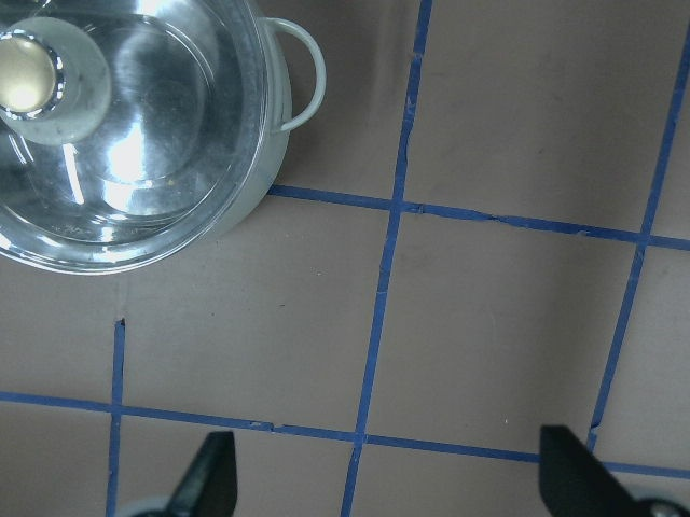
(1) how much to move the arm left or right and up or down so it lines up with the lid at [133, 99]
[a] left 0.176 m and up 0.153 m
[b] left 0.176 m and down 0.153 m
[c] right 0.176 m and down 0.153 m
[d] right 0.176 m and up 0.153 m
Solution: a
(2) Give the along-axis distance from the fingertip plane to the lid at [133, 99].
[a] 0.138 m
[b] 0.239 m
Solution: b
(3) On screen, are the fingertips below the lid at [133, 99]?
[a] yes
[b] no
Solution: a
